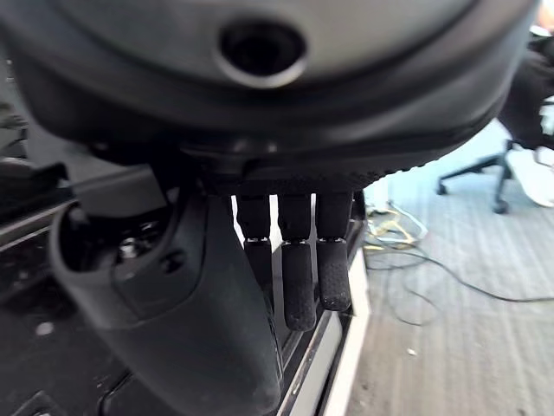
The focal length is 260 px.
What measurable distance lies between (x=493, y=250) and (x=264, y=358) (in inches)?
48.72

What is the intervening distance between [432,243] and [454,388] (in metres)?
0.575

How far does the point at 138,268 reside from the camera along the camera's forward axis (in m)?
0.052

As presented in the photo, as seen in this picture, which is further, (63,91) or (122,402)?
(122,402)

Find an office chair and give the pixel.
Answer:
(504,161)

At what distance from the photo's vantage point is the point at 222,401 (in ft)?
0.263

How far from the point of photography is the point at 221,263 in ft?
0.229

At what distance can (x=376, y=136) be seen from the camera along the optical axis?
55mm

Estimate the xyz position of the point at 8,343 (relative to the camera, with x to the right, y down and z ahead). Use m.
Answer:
(-0.151, 0.071, 0.144)

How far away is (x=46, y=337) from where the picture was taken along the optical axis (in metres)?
0.158

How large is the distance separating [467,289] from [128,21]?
1127 millimetres

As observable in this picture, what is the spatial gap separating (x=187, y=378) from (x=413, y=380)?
2.791ft

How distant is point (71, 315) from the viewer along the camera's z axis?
0.170m

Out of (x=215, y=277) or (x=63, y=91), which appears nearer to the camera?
(x=63, y=91)

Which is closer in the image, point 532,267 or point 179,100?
point 179,100

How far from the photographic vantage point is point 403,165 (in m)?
0.065

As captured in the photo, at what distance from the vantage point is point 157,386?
6.8cm

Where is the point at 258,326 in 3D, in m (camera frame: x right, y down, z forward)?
(-0.006, 0.036, 0.086)
